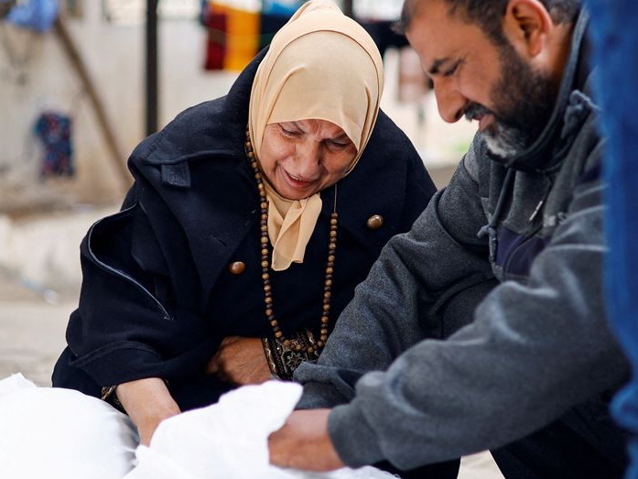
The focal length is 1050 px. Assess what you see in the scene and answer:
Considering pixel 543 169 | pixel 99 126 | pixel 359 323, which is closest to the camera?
pixel 543 169

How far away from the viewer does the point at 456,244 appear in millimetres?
2121

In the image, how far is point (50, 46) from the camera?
8.18 metres

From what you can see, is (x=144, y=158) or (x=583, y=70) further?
(x=144, y=158)

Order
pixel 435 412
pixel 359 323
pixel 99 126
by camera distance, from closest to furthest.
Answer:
pixel 435 412
pixel 359 323
pixel 99 126

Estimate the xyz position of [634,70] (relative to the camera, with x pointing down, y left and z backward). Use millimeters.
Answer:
(-171, -319, -1068)

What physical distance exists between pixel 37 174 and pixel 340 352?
6.59m

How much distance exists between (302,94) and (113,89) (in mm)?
6563

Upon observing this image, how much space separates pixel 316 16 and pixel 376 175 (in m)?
0.38

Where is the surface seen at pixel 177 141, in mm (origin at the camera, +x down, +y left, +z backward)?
(-216, 313, -2320)

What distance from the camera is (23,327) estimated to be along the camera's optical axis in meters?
4.56

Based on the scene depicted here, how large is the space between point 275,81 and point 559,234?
944 mm

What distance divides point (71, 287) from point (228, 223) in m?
4.67

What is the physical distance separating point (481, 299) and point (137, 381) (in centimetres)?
72

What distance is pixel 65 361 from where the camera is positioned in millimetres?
2415

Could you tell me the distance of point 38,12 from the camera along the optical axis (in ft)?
25.8

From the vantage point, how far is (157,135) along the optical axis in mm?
2363

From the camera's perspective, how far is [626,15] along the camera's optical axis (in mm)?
1057

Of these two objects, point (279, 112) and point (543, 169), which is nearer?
point (543, 169)

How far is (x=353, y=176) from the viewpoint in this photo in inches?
93.7

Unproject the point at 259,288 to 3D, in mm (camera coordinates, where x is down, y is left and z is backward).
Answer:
(108, 133, -2350)

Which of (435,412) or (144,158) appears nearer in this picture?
(435,412)

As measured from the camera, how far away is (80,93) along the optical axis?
27.4ft
